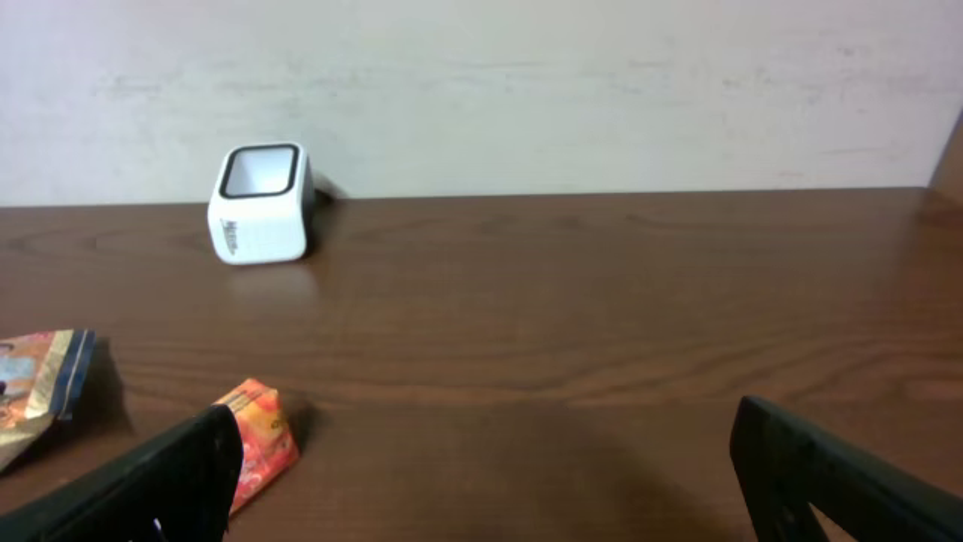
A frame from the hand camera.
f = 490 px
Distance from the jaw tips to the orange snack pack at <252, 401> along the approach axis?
12.5 centimeters
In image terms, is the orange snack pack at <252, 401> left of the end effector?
yes
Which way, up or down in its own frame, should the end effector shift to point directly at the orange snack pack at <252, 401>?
down
